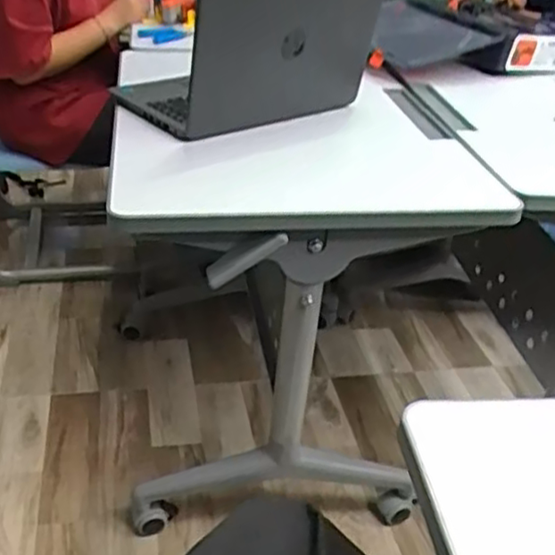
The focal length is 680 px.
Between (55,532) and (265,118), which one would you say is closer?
(265,118)

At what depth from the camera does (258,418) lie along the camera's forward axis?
1.433m

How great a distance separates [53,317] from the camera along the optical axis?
5.223ft

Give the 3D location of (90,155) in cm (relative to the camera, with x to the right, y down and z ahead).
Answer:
(-42.9, -27.9, 156.7)

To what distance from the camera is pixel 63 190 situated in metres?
2.266

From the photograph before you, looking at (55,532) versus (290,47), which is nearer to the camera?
(290,47)

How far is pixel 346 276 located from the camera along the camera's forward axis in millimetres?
1589

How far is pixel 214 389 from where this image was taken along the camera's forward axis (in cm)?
142.3

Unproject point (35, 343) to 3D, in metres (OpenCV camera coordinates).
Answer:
(-0.566, 0.155, 1.572)

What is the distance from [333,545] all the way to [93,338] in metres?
1.093

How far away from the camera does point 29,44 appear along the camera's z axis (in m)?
1.346

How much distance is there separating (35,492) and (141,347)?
0.420 m

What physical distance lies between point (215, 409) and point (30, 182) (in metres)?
1.262

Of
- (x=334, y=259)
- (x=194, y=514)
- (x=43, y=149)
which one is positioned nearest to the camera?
(x=334, y=259)

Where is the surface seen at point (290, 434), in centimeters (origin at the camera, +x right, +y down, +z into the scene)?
(2.1, 24.9, 107.2)

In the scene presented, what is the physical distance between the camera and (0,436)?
127.1 cm

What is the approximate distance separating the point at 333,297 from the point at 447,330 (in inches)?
11.96

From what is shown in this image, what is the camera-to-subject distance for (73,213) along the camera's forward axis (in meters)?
2.035

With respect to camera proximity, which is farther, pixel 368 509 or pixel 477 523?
pixel 368 509

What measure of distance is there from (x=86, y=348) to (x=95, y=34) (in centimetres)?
69.0

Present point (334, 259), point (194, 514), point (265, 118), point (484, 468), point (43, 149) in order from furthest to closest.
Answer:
1. point (43, 149)
2. point (194, 514)
3. point (265, 118)
4. point (334, 259)
5. point (484, 468)

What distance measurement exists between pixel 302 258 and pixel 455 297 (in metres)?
0.909

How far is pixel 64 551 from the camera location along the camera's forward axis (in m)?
1.093
